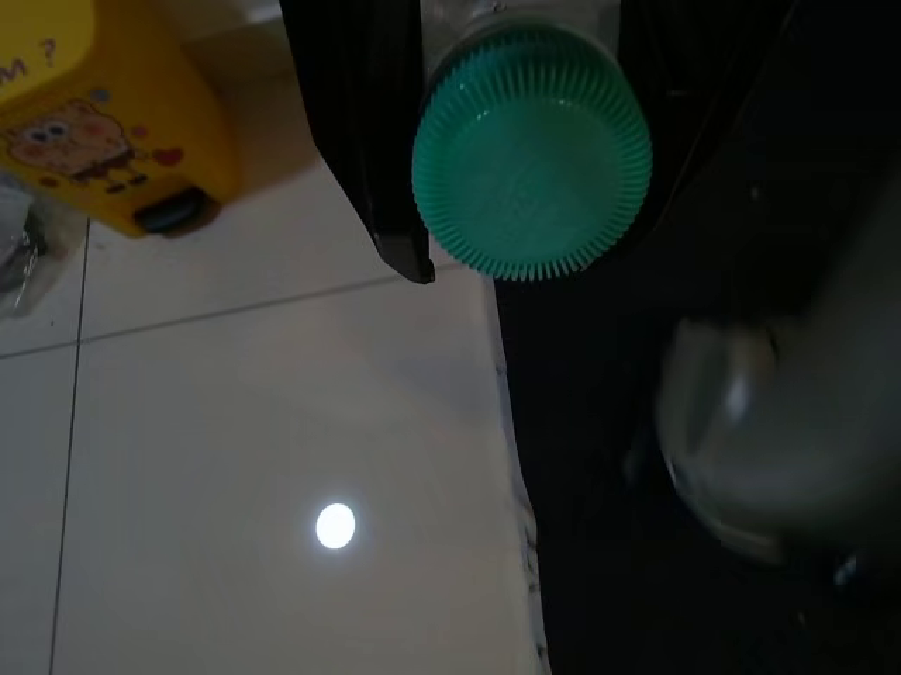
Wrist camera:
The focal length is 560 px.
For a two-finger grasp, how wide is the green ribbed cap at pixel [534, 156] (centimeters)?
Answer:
About 3.0 cm across.
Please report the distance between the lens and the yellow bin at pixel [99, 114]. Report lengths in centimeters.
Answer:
It's about 48.0 cm away.
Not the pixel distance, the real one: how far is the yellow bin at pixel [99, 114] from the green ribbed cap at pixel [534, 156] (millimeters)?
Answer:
Best guess: 550 mm.
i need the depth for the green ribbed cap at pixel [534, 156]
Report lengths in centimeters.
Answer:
Roughly 6.6 cm from the viewpoint.
